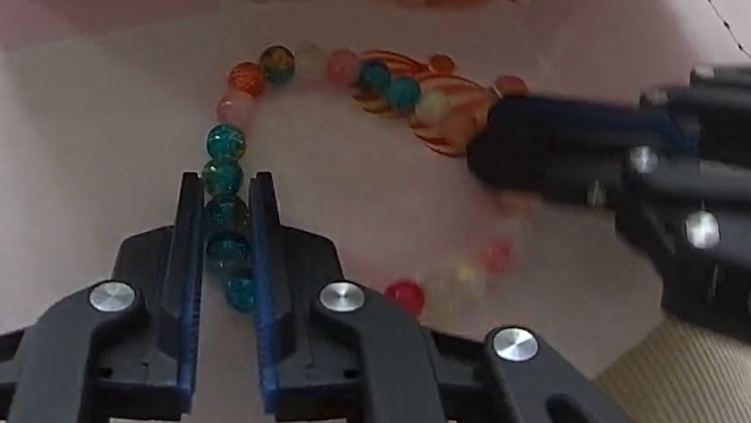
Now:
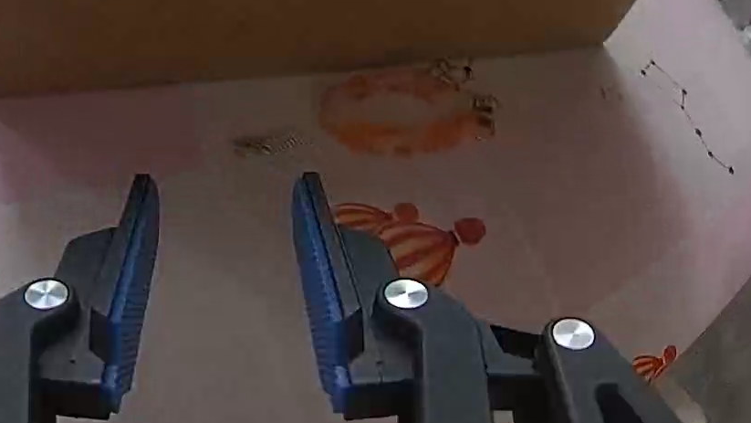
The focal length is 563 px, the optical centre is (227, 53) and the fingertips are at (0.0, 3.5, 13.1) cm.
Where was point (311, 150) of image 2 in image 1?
out of view
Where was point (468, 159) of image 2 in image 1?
[502, 17]
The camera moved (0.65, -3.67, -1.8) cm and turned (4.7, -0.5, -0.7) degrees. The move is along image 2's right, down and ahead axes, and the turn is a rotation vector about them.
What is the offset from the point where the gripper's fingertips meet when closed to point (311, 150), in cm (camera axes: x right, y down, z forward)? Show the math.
Same point in image 1: out of view, so can't triangulate
Depth by eye: about 19.4 cm
Right of the camera = (x - centre x) * depth / focal length = (311 - 227) * 19.4 / 563 = 2.9 cm
Down from the camera = (y - centre y) * depth / focal length = (150 - 53) * 19.4 / 563 = 3.3 cm
From the fingertips = (right, down, depth) - fingertips = (2.9, 3.3, 19.4) - (0.0, 3.5, 13.1) = (2.9, -0.2, 6.3) cm
Between the fingers? no
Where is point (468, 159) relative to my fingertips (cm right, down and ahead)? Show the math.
Same point in image 1: (502, 17)
Lens distortion: too large to triangulate
Depth by eye: about 19.8 cm
Right of the camera: about 9.2 cm
Down from the camera: about 4.0 cm
From the fingertips = (right, down, depth) - fingertips = (9.2, 4.0, 19.8) - (0.0, 3.5, 13.1) = (9.2, 0.5, 6.7) cm
Between the fingers? no
